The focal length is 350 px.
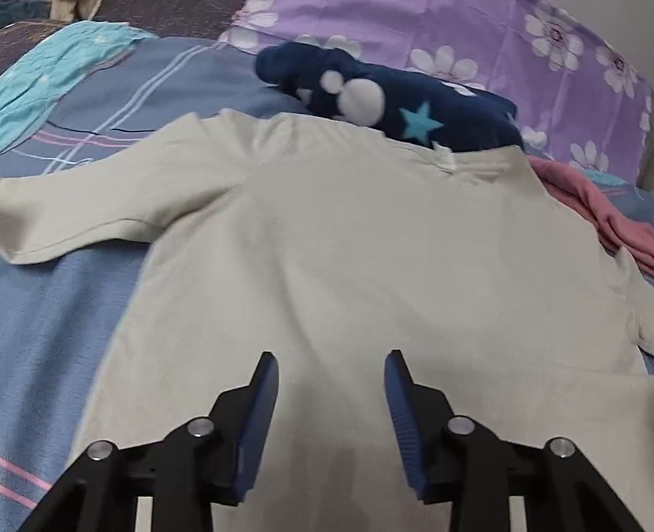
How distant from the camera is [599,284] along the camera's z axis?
28.3 centimetres

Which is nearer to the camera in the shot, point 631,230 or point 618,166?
point 631,230

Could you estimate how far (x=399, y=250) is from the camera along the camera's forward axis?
9.83 inches

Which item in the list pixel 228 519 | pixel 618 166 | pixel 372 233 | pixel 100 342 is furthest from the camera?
pixel 618 166

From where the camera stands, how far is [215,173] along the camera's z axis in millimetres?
251

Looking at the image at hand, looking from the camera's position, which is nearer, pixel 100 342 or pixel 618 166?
pixel 100 342

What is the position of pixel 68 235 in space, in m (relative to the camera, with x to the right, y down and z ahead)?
(-0.175, -0.022, 0.188)

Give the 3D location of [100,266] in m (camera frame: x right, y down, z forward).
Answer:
(-0.138, 0.000, 0.180)

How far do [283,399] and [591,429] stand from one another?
0.20 meters

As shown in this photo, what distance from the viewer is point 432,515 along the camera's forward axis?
0.12m

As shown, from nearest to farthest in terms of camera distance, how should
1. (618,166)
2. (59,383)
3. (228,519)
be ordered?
(228,519) < (59,383) < (618,166)

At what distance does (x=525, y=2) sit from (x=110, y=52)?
1.11 metres

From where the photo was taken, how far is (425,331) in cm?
19.9

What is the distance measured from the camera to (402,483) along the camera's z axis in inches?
5.12

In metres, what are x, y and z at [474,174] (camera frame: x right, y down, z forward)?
(0.165, -0.103, 0.357)

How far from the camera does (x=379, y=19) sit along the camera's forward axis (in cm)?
75.1

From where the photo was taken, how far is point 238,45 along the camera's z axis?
2.374 ft

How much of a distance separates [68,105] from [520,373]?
55.8 cm

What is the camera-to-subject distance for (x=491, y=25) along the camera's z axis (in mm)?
746

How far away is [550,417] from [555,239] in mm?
230

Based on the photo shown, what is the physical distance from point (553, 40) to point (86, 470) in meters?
1.28

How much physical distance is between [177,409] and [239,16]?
0.94 metres
